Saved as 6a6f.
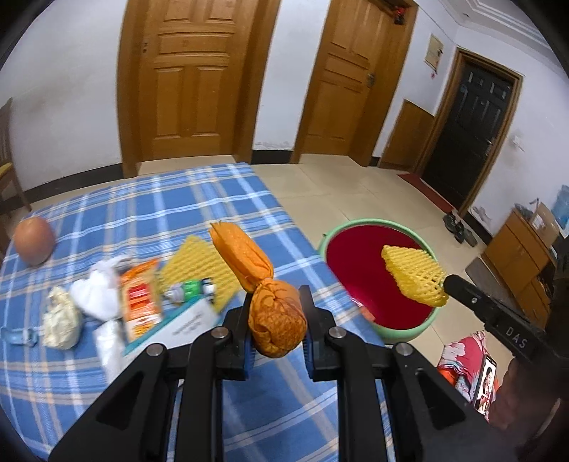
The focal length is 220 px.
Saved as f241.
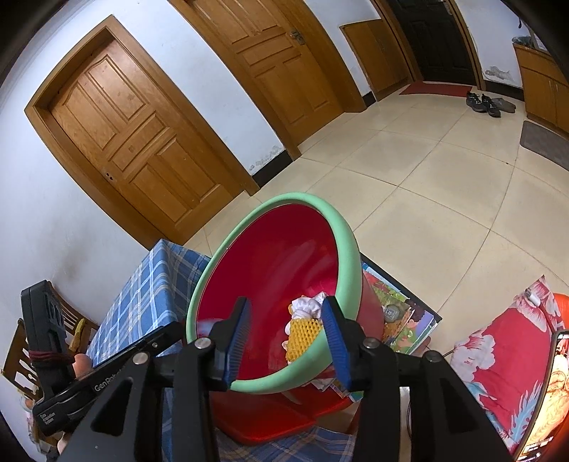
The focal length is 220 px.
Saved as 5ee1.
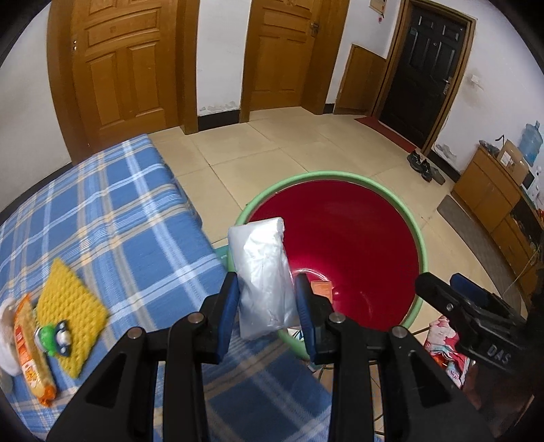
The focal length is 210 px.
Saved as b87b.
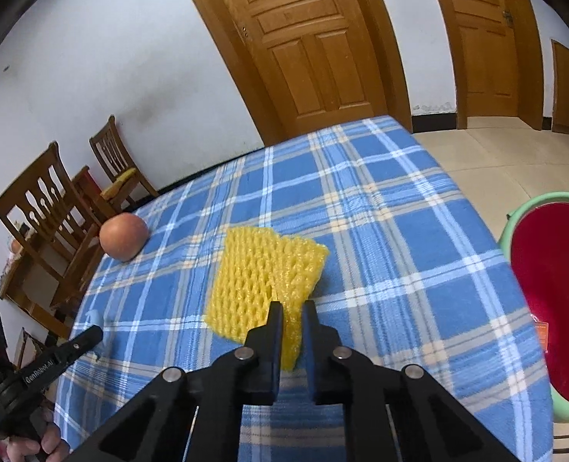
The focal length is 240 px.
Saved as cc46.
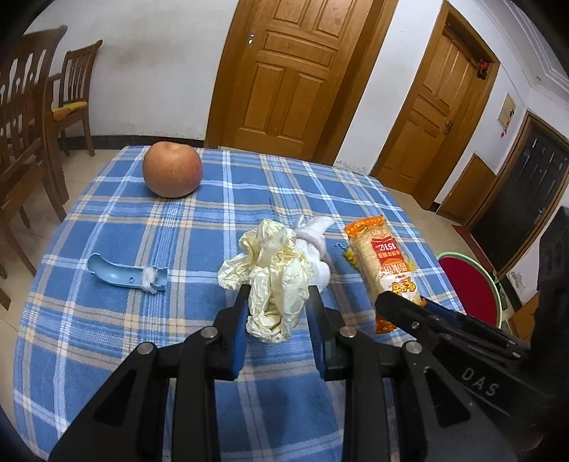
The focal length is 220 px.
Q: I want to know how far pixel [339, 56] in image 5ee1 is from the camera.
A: 1465 millimetres
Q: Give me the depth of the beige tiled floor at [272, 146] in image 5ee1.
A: 1361 millimetres
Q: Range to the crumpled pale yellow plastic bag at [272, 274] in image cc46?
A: 114 millimetres
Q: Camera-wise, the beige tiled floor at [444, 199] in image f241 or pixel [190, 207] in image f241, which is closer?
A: The beige tiled floor at [444, 199] in image f241
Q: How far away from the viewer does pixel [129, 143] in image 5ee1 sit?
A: 259 millimetres
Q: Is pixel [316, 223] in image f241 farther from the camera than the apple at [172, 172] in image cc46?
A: Yes
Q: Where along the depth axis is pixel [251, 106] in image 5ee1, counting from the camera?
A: 1711 millimetres
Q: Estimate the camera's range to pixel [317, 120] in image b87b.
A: 1543 millimetres
